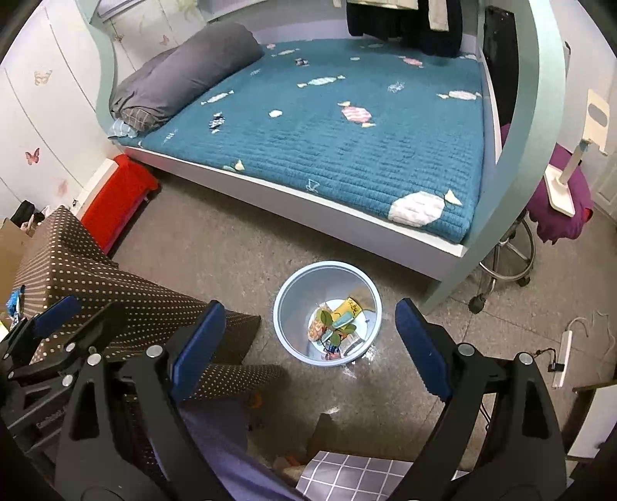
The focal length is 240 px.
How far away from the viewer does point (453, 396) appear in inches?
1.95

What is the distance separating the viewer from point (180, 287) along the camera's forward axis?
945 millimetres

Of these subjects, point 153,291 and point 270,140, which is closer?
point 153,291

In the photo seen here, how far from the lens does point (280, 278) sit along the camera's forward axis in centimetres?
87.4

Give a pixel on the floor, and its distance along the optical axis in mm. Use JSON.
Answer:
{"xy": [215, 238], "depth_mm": 1037}

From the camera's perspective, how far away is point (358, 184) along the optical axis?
45.0 centimetres

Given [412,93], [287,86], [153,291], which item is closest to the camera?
[153,291]

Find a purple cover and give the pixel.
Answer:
(554, 224)

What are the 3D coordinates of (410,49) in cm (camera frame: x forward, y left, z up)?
(82.8, -49.6, 93.3)

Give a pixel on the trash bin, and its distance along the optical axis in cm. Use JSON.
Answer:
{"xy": [286, 326], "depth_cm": 56.9}

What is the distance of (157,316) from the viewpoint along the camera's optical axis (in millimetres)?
334

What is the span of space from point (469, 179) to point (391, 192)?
17.4 centimetres

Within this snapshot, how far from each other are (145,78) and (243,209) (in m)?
0.991

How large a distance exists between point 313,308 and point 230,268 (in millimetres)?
407

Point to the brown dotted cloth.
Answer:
(97, 269)

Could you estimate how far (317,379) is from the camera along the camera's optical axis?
66.7 cm

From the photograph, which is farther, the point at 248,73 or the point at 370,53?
the point at 248,73

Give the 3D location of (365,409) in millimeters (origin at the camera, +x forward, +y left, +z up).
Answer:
(585, -171, -537)

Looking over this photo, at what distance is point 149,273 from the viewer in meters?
1.024

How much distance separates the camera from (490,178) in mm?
328

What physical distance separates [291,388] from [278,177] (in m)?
0.648

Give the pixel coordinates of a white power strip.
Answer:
(560, 356)
